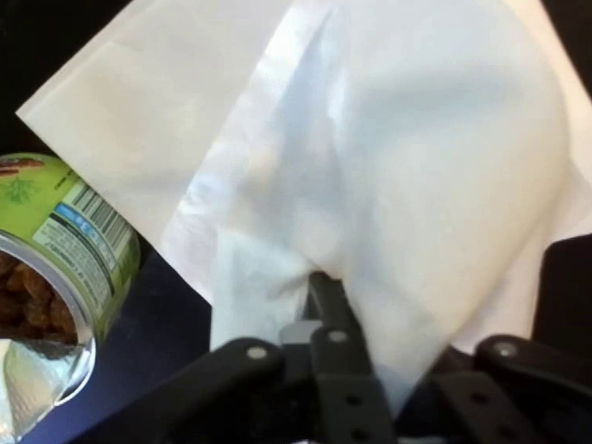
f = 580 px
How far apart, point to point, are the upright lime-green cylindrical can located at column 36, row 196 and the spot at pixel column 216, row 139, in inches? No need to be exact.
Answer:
3
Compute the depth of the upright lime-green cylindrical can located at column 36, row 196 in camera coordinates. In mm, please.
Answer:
206
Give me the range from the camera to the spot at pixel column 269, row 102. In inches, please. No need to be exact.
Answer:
8
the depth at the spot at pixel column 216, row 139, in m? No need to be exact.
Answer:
0.22
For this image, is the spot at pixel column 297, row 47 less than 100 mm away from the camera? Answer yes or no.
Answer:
No
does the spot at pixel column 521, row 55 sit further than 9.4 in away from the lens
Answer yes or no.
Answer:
No
